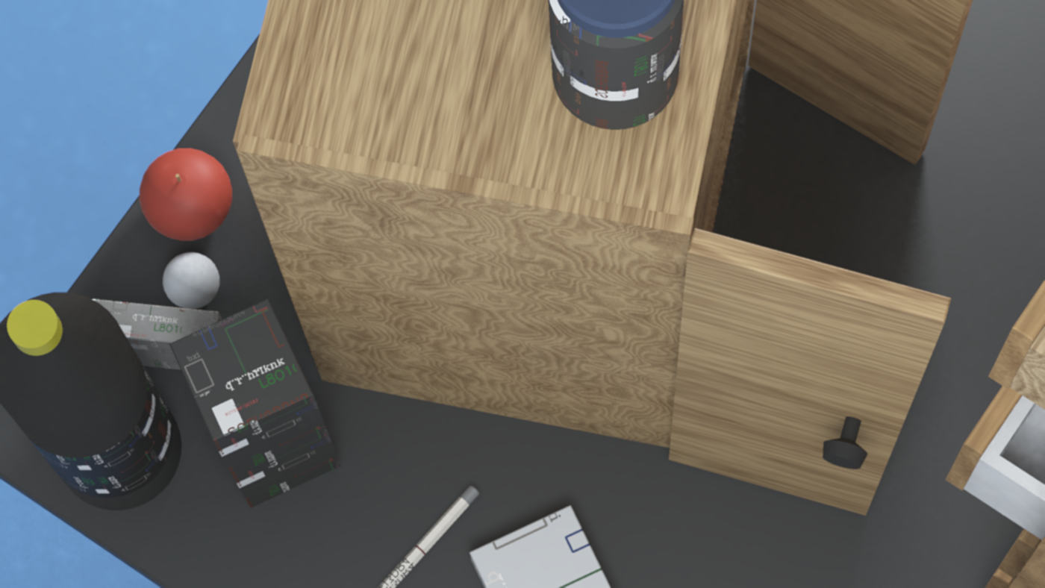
1. Tell me the distance from the viewpoint to the box located at (256, 403).
(a) 1.77 m
(b) 0.87 m
(c) 1.24 m
(d) 0.61 m
a
2. Camera distance of the bottle located at (86, 401)?
(a) 4.80 m
(b) 1.72 m
(c) 8.01 m
(d) 2.87 m
b
3. Find the distance between the ball located at (191, 280) and the camera.
(a) 3.53 m
(b) 0.60 m
(c) 1.96 m
(d) 1.09 m
c
4. So how far away from us is the spot at pixel (832, 505) in this picture?
(a) 1.93 m
(b) 3.57 m
(c) 1.05 m
(d) 0.57 m
a
5. For this photo, is the spot at pixel (562, 66) or the spot at pixel (901, 130) closer to the camera?
(a) the spot at pixel (562, 66)
(b) the spot at pixel (901, 130)
a
6. How far apart are the ball located at (191, 280) and the bottle located at (86, 401) in real space, point to point?
(a) 0.54 m
(b) 2.48 m
(c) 1.16 m
(d) 0.25 m
d
7. Depth comparison between the spot at pixel (822, 427) and the spot at pixel (747, 151): which is farther?
(a) the spot at pixel (747, 151)
(b) the spot at pixel (822, 427)
a
8. Quick check: how far is the box located at (256, 403) from the spot at pixel (901, 130)?
(a) 0.51 m
(b) 1.08 m
(c) 4.91 m
(d) 2.31 m
a
